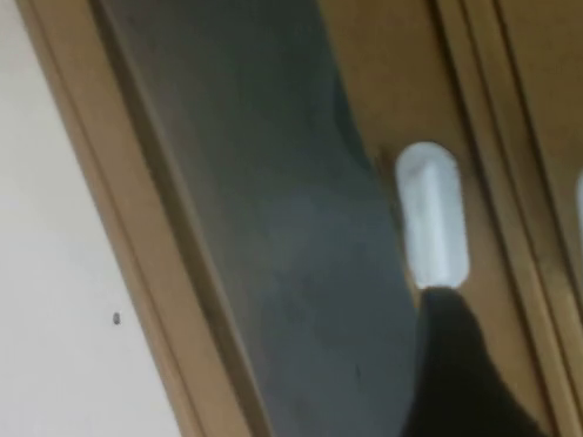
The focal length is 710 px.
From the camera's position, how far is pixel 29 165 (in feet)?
0.80

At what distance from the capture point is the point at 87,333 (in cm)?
25.4

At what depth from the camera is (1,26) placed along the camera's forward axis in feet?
0.80

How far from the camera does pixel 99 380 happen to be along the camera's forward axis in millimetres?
255

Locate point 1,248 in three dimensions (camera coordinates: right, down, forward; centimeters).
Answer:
(-9.3, 1.0, 23.2)

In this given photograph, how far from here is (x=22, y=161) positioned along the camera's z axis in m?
0.24

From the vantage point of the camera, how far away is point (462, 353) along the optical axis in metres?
0.08

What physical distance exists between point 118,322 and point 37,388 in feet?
0.13

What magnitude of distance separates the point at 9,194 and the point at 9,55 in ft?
0.16

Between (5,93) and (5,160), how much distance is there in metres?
0.02

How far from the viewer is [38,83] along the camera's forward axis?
0.25 meters

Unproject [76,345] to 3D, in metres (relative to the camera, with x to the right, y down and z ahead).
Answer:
(-0.074, 0.044, 0.250)

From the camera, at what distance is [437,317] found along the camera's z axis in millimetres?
92

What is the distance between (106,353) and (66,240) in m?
0.04

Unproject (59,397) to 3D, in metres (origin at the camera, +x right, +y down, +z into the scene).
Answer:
(-0.077, 0.060, 0.241)

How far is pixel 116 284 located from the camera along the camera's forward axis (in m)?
0.27
